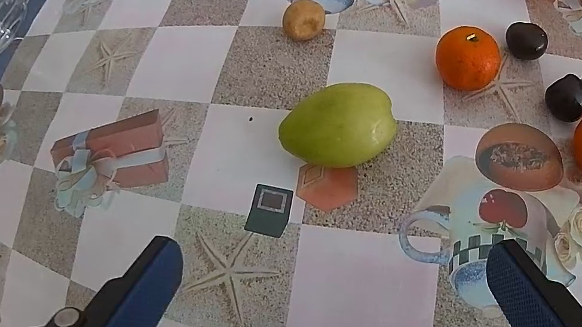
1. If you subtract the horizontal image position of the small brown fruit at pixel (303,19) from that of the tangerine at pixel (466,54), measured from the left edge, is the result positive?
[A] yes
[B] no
A
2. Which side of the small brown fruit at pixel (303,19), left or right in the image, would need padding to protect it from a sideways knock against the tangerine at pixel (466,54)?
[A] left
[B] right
B
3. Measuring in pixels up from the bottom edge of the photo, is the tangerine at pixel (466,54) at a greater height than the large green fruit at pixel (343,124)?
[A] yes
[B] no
A
